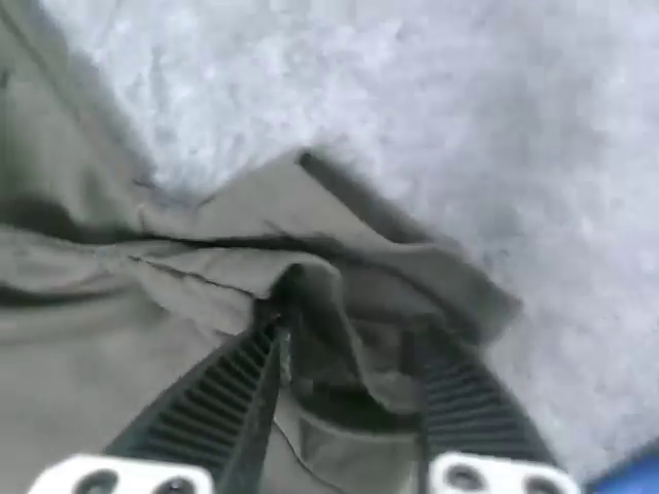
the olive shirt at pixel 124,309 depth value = 14.5 cm
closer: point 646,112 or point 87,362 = Point 87,362
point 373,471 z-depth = 17.2 cm
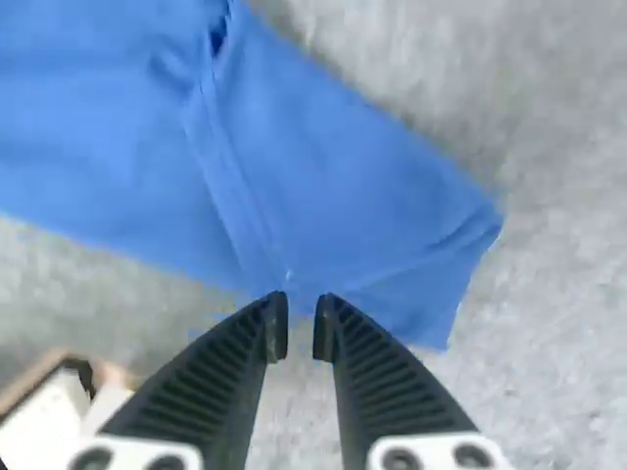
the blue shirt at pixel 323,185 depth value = 22.4 cm
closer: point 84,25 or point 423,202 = Point 84,25
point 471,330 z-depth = 25.8 cm
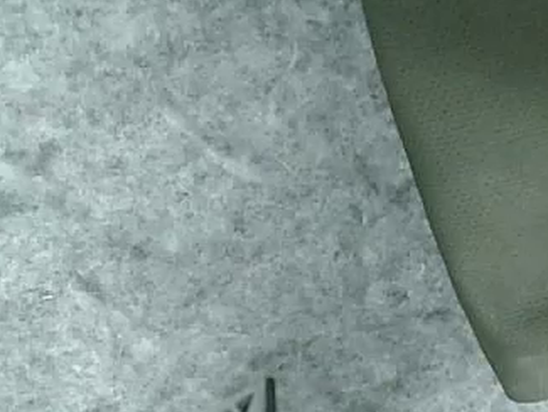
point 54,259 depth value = 19.2 cm
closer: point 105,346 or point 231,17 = Point 231,17
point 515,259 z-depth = 17.7 cm
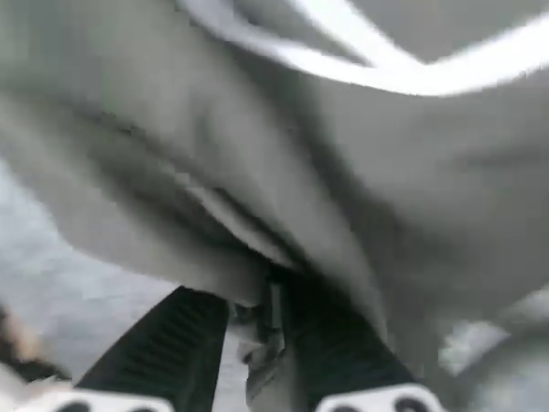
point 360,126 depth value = 10.9 cm
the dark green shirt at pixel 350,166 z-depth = 11.5 cm
